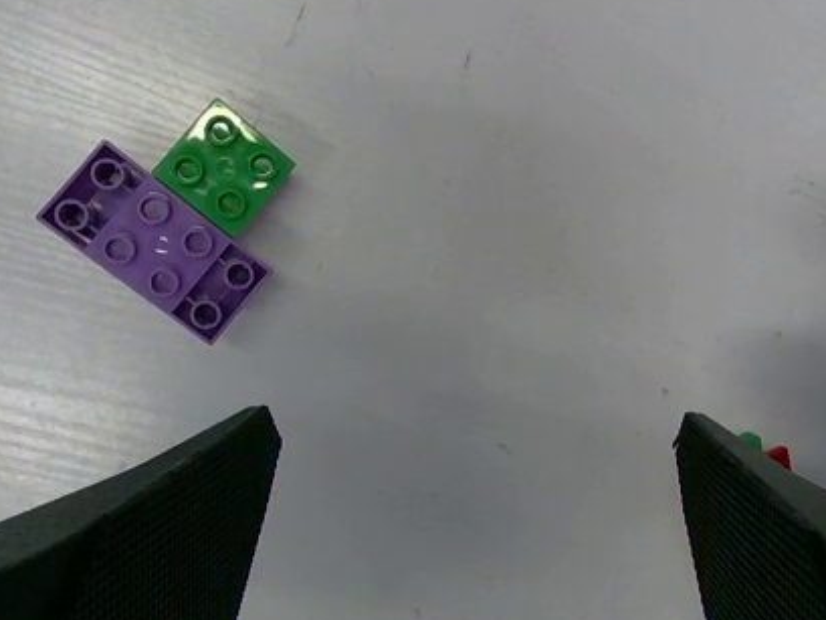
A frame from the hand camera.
Is the green brick seen at (221, 164) on the gripper's right or left side? Answer in a sentence.
I'd say left.
How far does the hand have to reach forward to get level with the purple lego seen at (114, 213)? Tell me briefly.
Approx. 9.9 cm.
remaining fingertip advance to the green brick seen at (221, 164)? Tell me briefly.
Something like 11.6 cm.
what's the side-to-side gap from the fingers to the purple lego seen at (114, 213)
Tell me briefly.
11.6 cm left or so.
